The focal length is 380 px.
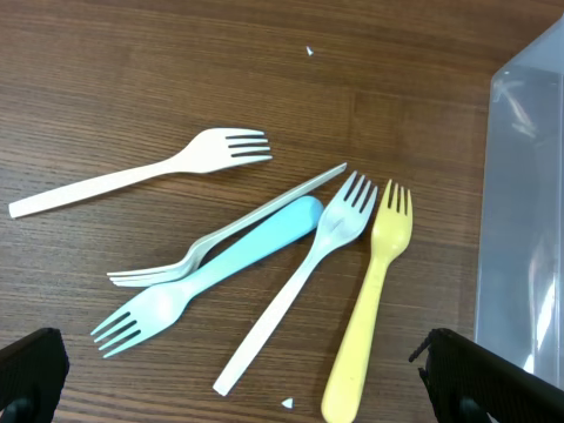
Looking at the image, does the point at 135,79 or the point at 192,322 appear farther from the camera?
the point at 135,79

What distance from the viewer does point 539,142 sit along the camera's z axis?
0.239 metres

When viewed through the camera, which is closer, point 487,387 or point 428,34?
point 487,387

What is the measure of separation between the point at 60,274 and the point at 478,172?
0.959ft

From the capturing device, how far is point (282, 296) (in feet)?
0.782

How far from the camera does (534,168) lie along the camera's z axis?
23.9cm

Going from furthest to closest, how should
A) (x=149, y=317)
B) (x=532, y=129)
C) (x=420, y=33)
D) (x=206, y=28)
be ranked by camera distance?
1. (x=420, y=33)
2. (x=206, y=28)
3. (x=532, y=129)
4. (x=149, y=317)

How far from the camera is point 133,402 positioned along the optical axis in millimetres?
210

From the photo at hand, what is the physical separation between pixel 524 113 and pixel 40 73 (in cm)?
32.1

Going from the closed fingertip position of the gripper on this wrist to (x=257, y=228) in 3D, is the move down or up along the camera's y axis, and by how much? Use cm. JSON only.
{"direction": "up", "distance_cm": 2.3}

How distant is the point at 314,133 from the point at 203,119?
0.254 feet

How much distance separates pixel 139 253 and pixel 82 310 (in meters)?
0.046

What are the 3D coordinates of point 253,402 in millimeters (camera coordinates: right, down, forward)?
(-17, 112, 223)

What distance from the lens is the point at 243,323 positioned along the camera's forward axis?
0.232m

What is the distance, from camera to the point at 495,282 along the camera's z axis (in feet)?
0.845

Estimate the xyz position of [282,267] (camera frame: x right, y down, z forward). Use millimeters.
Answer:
(0, 36, 245)

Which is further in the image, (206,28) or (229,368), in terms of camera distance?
(206,28)

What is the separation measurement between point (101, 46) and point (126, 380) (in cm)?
22.1

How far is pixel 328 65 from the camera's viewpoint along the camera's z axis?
0.939ft

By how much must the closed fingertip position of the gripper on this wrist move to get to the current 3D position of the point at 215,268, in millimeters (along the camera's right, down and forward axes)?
(-31, 1, 135)

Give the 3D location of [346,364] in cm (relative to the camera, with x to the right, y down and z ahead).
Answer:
(3.8, 9.2, 23.2)

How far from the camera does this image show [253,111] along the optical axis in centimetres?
26.6

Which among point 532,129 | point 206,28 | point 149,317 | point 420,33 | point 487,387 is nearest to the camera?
point 487,387

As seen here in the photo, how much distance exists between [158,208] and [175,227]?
17 millimetres

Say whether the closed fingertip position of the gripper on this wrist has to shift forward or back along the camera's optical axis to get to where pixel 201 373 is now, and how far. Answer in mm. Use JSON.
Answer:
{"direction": "forward", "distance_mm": 126}

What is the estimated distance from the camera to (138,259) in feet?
0.748

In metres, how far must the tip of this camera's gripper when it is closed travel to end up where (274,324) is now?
0.143
